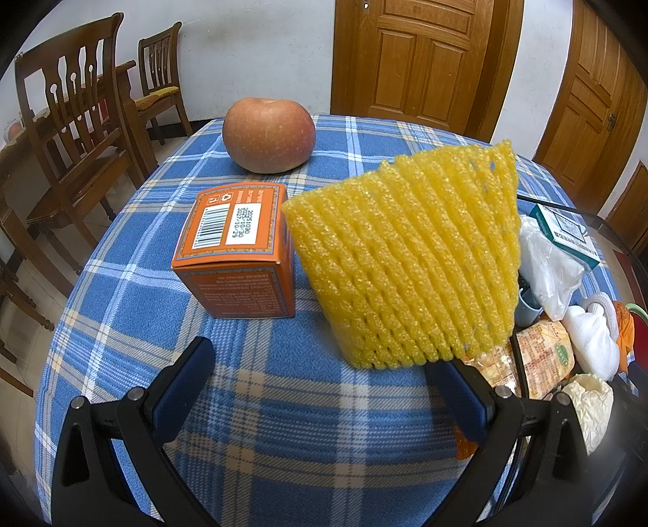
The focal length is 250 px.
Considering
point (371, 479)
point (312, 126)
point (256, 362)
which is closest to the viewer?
point (371, 479)

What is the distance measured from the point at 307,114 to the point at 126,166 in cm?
87.8

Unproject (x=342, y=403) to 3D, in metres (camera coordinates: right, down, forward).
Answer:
(0.010, 0.059, 0.098)

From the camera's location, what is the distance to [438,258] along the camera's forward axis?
0.236 ft

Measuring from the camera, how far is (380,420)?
0.093 metres

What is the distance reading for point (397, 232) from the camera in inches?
2.84

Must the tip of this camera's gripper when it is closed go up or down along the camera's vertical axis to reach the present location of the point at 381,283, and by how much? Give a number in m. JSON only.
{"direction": "up", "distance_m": 0.030}

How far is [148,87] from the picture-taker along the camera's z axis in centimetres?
103.6

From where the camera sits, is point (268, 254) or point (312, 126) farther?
point (312, 126)

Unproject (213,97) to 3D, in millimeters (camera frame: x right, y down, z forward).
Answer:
(-699, -1107, 1226)

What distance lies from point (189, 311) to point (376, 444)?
4.53 inches

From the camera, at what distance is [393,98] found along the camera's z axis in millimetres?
1253

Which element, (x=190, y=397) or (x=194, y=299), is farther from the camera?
(x=194, y=299)

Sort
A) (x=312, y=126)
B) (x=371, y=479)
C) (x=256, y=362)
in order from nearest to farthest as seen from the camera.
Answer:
(x=371, y=479) < (x=256, y=362) < (x=312, y=126)

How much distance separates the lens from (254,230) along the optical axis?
0.088 metres

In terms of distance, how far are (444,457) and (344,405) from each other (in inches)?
2.23

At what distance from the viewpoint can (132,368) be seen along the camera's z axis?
0.324 ft

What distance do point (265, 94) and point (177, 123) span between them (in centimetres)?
76.4

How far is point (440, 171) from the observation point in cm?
6.4

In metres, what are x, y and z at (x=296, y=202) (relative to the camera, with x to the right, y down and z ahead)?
(-0.008, -0.020, 0.075)

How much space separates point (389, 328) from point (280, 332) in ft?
0.184

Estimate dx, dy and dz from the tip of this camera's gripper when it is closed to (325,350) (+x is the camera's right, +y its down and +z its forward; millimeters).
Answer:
(2, 4, -18)

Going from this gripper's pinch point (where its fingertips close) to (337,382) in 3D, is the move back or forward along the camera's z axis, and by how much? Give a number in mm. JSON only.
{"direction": "back", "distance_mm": 27}

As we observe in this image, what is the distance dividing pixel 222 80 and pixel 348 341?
1.690 metres

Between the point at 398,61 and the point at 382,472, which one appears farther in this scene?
the point at 398,61

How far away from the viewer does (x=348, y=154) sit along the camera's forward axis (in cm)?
21.5

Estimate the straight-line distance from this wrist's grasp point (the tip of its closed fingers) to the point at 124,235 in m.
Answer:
0.173
